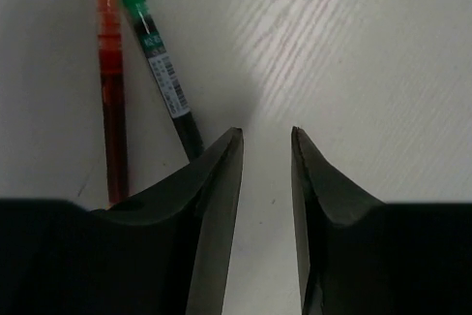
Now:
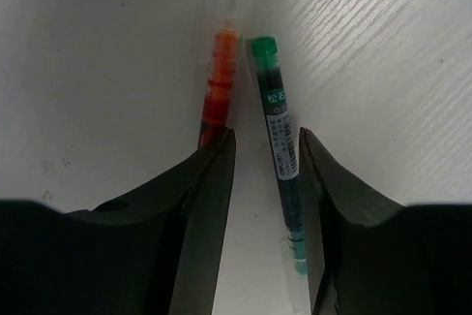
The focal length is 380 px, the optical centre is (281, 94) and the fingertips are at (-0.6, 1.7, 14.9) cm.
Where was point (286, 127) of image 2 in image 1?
[167, 67]
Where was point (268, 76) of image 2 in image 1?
[141, 23]
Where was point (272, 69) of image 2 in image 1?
[143, 17]
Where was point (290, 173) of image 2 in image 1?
[181, 109]
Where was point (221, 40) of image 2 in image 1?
out of view
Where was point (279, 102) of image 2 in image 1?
[155, 44]
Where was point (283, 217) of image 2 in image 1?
[185, 153]
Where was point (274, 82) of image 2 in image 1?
[147, 27]
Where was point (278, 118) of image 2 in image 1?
[157, 59]
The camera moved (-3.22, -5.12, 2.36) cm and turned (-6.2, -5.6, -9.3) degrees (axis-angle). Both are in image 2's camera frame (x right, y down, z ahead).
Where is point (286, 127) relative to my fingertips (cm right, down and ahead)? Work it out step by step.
Match in image 1: (167, 67)
Lens distortion: small
With the camera's turn undone = (167, 67) rotated by (6.2, 5.6, 9.3) degrees = (214, 11)
Parallax in y = 11 - 127 = -116 px
Pixels from centre = 11 - 94 = -83 px
Depth = (focal length · move down - pixels from centre · move ahead) / parallax = (380 · (-5.12) - (-83) · 2.36) / (-116) = (-1945.6 - (-195.88)) / (-116) = -1749.72 / (-116) = 15.1 cm
Right of the camera = (x - centre x) · depth / focal length = (286 - 281) · 15.1 / 380 = 0.2 cm
Down from the camera = (y - centre y) · depth / focal length = (127 - 94) · 15.1 / 380 = 1.3 cm
From the fingertips = (right, down, depth) - fingertips = (0.2, 1.3, 15.1) - (-0.6, 1.7, 14.9) = (0.8, -0.4, 0.2) cm
Between the fingers? yes
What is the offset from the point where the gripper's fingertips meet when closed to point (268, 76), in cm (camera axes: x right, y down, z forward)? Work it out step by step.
Match in image 1: (141, 23)
Lens distortion: small
With the camera's turn undone = (141, 23) rotated by (6.2, 5.6, 9.3) degrees = (195, -37)
Parallax in y = -37 - 76 = -113 px
Pixels from centre = -37 - 94 = -131 px
Depth = (focal length · move down - pixels from centre · move ahead) / parallax = (380 · (-5.12) - (-131) · 2.36) / (-113) = (-1945.6 - (-309.16)) / (-113) = -1636.44 / (-113) = 14.5 cm
Right of the camera = (x - centre x) · depth / focal length = (268 - 281) · 14.5 / 380 = -0.5 cm
Down from the camera = (y - centre y) · depth / focal length = (76 - 94) · 14.5 / 380 = -0.7 cm
From the fingertips = (right, down, depth) - fingertips = (-0.5, -0.7, 14.5) - (-0.6, 1.7, 14.9) = (0.1, -2.4, -0.4) cm
Between the fingers? no
